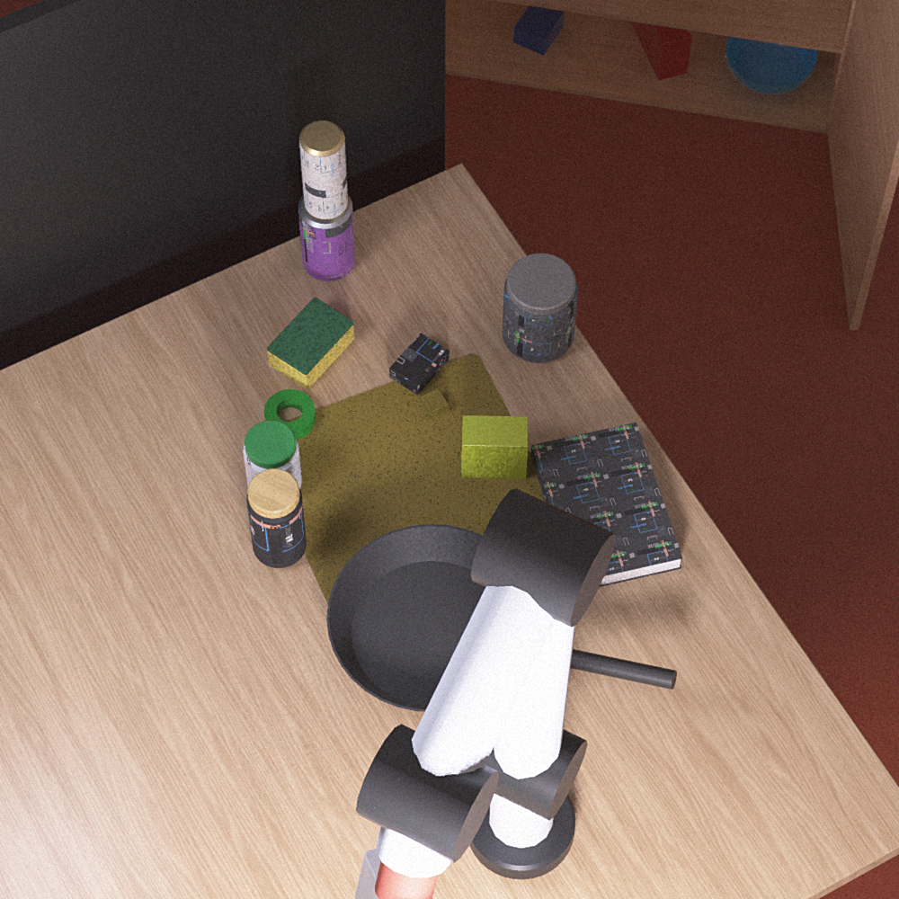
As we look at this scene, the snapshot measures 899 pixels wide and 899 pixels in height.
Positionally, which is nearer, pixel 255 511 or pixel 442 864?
pixel 442 864

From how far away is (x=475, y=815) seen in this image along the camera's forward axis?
226.4 centimetres

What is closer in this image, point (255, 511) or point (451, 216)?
point (255, 511)

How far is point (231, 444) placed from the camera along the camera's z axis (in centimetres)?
302.9

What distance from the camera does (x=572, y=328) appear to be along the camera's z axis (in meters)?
3.06

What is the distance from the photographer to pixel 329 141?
2.94m

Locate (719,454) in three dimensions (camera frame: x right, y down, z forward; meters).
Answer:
(0.423, 0.008, 3.934)

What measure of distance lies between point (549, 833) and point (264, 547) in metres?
0.47

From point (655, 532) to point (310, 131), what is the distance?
2.038 feet

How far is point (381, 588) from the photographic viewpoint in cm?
292.5

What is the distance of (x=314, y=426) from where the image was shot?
9.978 ft

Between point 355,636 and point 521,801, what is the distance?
1.274ft

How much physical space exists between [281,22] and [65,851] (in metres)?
0.98

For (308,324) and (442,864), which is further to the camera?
(308,324)

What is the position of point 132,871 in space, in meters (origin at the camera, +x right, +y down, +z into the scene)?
(-0.348, 0.463, 2.752)

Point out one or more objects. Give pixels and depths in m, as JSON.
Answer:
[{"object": "jar", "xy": [276, 518], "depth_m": 2.840}, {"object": "box", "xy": [419, 363], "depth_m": 3.062}]

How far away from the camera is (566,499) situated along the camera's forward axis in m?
2.96

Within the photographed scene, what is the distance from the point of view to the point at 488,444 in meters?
2.94
